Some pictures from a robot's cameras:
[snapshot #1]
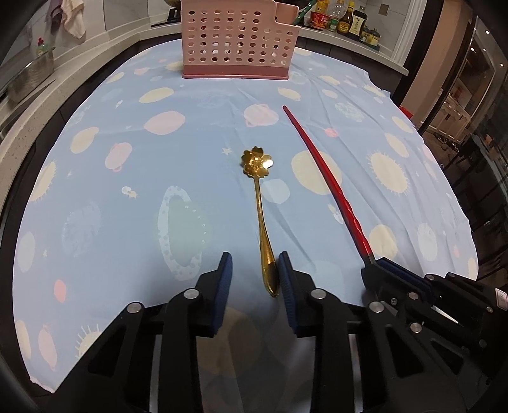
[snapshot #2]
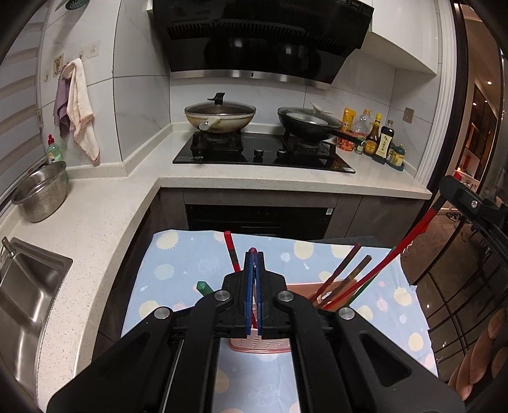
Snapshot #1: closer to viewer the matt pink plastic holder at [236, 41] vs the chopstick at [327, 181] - the chopstick
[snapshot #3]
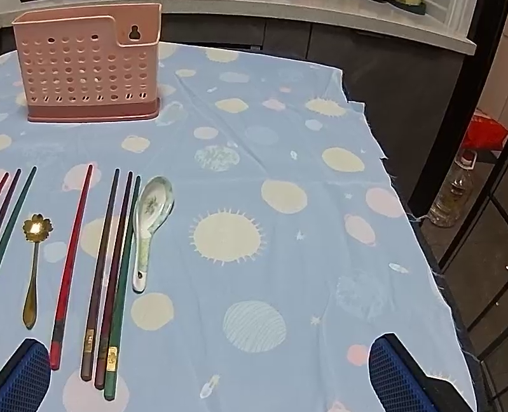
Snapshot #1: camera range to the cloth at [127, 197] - 14 cm
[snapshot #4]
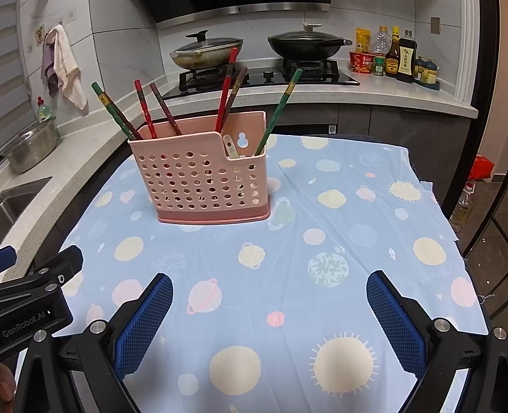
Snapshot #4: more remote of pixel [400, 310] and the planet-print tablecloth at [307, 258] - the planet-print tablecloth at [307, 258]
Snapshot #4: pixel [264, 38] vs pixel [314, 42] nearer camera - pixel [314, 42]
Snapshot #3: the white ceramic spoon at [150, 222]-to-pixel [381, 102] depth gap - 77 cm
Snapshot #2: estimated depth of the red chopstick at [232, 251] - 21 cm
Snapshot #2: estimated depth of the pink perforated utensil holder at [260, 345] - 25 cm
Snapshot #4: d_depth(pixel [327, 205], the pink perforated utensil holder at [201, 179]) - 5 cm
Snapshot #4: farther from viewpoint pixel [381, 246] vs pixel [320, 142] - pixel [320, 142]
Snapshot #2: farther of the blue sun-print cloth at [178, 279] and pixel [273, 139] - pixel [273, 139]
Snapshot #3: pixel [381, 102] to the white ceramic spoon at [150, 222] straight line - 97 cm
